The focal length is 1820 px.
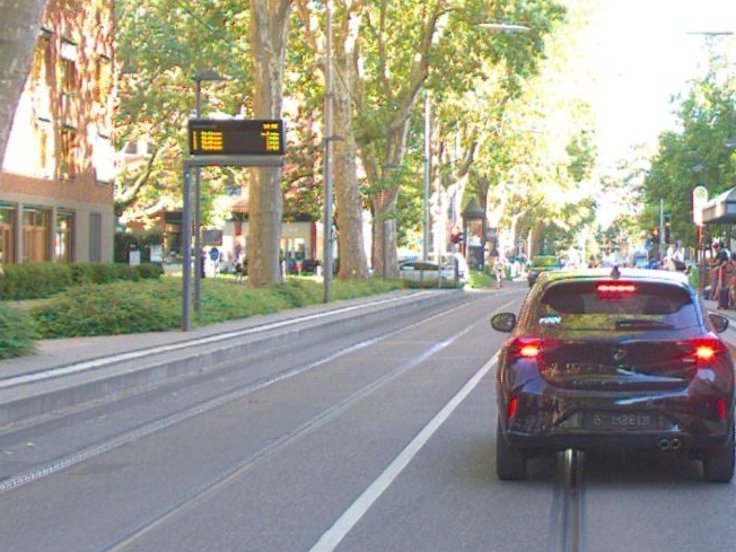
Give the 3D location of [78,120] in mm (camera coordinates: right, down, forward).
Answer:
(-10876, -5615, 70978)

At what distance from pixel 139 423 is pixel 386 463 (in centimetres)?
435

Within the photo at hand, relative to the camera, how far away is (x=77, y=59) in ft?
232

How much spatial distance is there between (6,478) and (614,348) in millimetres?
4457

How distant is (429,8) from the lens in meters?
68.1

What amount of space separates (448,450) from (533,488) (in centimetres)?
236

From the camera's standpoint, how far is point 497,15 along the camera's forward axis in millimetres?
66364

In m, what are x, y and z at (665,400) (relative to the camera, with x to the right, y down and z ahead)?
(1.96, 0.79, 11.94)

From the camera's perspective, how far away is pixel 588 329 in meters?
12.1

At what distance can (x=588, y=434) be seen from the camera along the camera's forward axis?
12005mm

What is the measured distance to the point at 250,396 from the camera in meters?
20.6

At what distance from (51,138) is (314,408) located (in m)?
50.3

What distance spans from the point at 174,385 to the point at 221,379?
199 cm

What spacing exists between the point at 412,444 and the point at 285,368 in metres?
11.2

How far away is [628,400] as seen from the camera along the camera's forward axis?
11.9 meters

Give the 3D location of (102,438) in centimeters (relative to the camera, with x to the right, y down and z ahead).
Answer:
(-226, 133, 1611)

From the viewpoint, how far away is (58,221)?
68262 mm

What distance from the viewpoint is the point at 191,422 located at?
1767 cm
